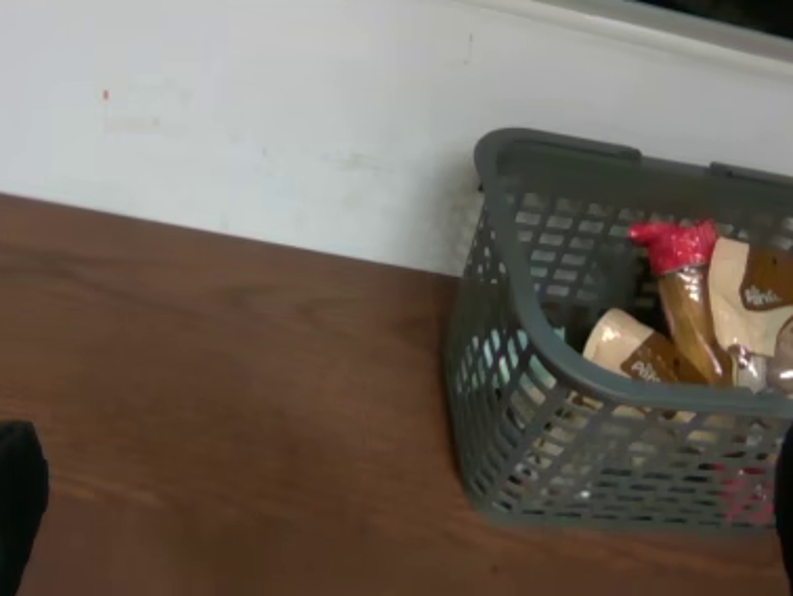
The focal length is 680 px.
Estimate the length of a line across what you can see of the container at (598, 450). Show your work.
Actual span ≈ 35.0 cm
Opposite edges: (715, 528), (774, 176)
Span in pixels = sqrt((774 - 715)^2 + (528 - 176)^2) = 357 px
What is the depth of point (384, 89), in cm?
71.7
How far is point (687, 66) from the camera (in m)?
0.692
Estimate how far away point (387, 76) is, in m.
0.708
